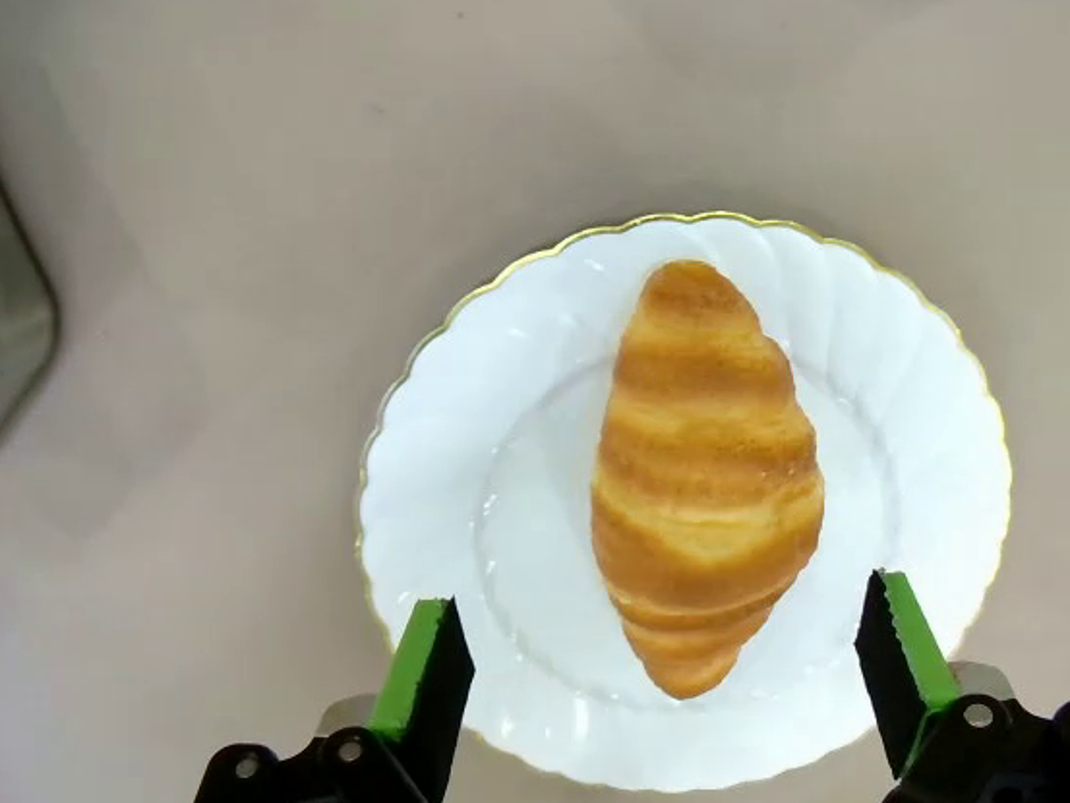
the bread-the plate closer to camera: bread
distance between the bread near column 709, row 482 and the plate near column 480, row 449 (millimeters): 76
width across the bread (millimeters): 65
